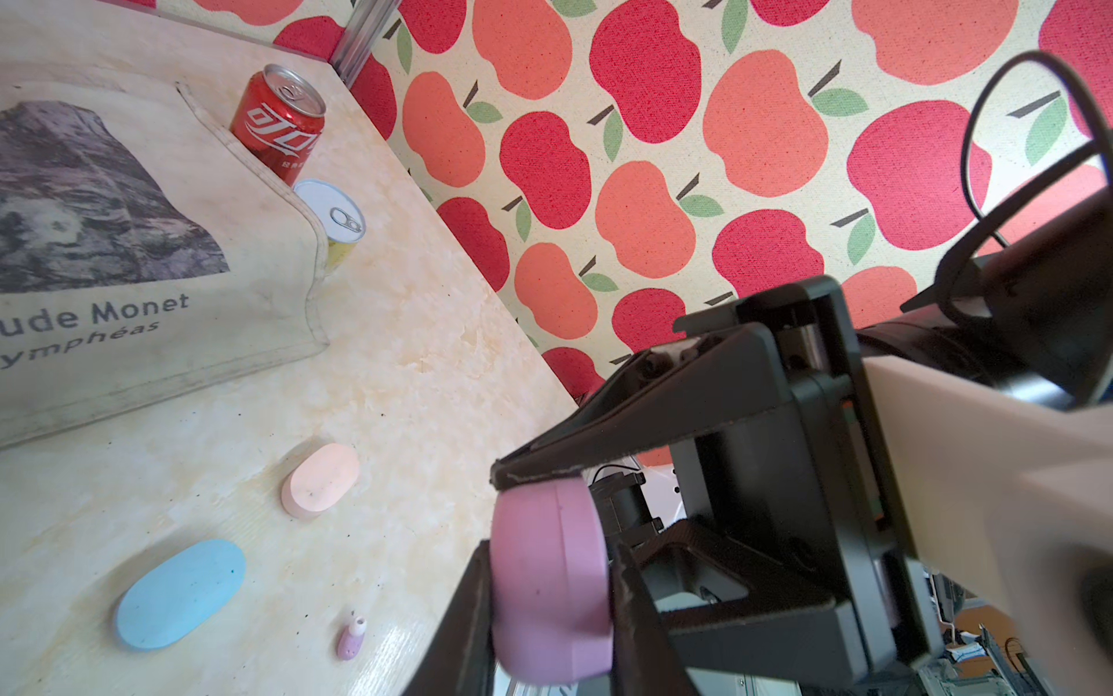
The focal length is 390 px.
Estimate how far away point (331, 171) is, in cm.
53.3
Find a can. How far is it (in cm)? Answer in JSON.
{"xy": [280, 112], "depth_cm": 36.0}
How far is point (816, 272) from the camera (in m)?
0.602
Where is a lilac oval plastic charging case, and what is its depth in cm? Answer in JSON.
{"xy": [550, 578], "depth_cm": 8.1}
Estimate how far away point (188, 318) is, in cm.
27.4
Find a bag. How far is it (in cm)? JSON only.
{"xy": [164, 250], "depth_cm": 26.0}
